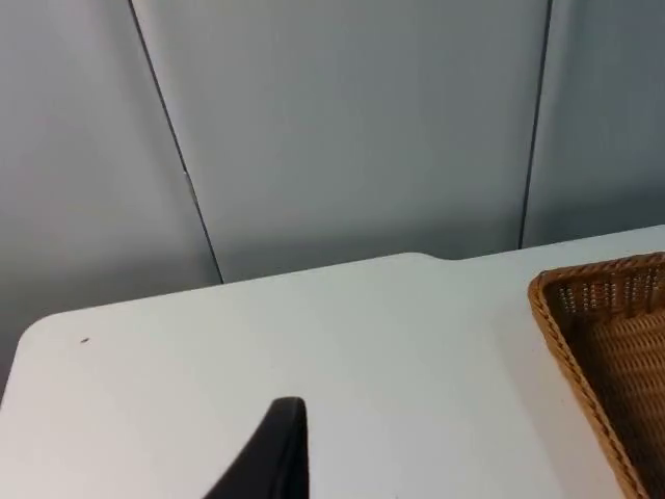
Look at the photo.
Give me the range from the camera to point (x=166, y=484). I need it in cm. Approx. 58.5 cm.
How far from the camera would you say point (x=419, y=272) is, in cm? Approx. 76.1 cm.
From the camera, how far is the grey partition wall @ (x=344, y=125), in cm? Approx. 71.0 cm.
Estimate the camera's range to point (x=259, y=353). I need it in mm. Approx. 692 mm.
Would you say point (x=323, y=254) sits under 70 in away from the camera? Yes.
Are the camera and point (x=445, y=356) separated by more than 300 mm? Yes.
